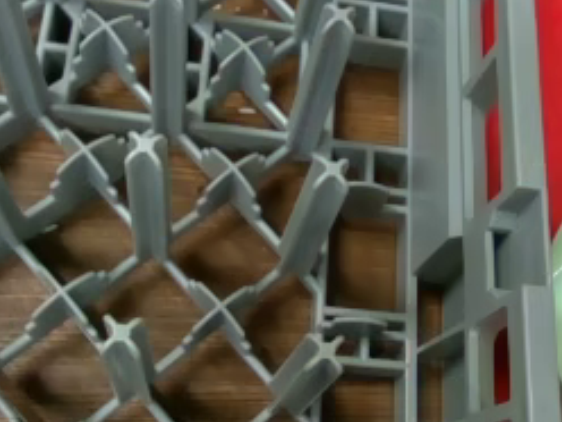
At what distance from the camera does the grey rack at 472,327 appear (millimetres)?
226 mm
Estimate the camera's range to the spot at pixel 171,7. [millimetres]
229 mm
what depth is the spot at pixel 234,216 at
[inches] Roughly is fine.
12 in
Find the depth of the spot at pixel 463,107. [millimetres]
263 mm
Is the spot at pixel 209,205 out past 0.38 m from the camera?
no
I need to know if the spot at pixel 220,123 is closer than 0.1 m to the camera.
no
